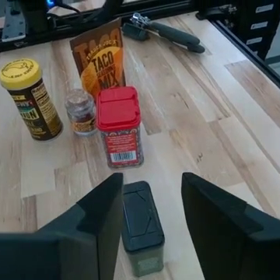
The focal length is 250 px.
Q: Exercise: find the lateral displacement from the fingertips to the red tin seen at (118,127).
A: 26 mm to the left.
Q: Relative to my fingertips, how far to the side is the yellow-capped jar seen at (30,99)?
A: 137 mm to the left.
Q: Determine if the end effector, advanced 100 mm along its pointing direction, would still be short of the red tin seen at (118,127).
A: Yes.
